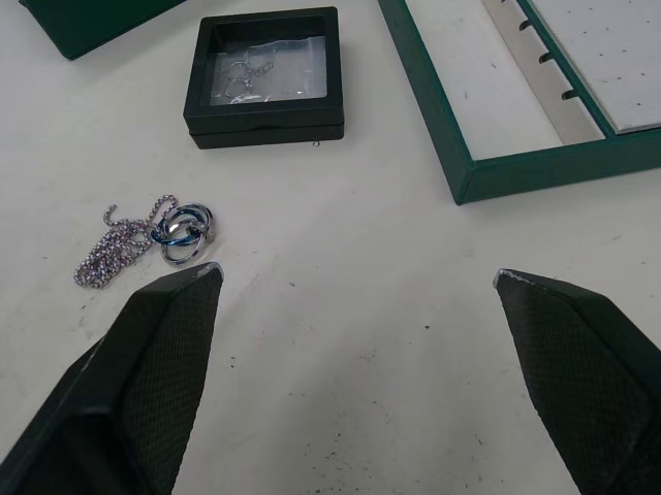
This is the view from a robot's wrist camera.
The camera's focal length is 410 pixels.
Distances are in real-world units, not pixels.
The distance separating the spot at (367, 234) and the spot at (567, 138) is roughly 9.5 centimetres.
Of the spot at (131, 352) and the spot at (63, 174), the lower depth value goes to the spot at (131, 352).
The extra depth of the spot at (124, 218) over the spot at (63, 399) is 11.7 centimetres.
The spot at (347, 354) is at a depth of 14.1 centimetres.
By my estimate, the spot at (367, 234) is 16.1 centimetres from the camera.
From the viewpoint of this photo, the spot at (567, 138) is 16.8 centimetres away.
